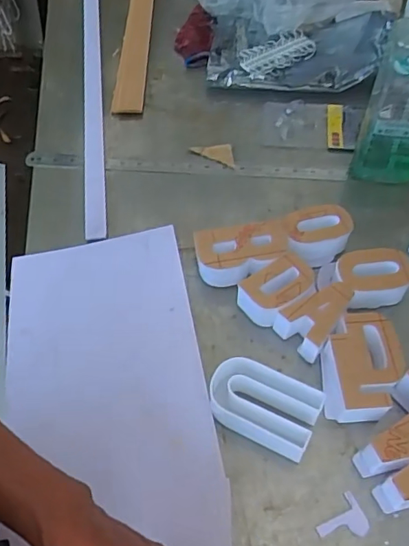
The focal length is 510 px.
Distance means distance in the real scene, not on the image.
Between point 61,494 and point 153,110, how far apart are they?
2.032 feet

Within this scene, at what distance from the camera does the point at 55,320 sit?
0.597m

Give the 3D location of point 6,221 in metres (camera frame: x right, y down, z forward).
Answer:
(-0.654, -0.171, 1.682)

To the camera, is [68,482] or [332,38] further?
[332,38]

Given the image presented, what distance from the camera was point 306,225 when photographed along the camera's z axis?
63.8 centimetres

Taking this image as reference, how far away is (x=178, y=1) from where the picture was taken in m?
1.031

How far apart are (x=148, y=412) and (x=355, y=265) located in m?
0.292

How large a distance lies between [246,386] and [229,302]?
12.8 centimetres

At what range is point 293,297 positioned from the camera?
57.7cm

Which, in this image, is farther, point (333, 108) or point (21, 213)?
point (21, 213)

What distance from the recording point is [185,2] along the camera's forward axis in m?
1.024

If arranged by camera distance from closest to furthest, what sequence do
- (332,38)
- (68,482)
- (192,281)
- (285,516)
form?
1. (68,482)
2. (285,516)
3. (192,281)
4. (332,38)

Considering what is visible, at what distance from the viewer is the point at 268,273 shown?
0.598 metres

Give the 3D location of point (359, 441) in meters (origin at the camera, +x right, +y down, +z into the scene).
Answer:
(0.161, 0.175, 0.532)

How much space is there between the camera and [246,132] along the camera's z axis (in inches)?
31.31

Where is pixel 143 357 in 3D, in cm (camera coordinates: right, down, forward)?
(-7.1, 9.8, 58.8)

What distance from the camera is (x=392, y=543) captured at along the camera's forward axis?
0.477 meters

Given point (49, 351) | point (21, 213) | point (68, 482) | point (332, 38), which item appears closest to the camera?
point (68, 482)

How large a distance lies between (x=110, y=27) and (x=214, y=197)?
0.662m

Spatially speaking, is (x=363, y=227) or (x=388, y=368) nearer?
(x=388, y=368)

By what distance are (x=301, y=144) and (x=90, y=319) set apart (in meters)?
0.413

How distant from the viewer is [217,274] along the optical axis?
60.9cm

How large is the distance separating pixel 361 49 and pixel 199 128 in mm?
315
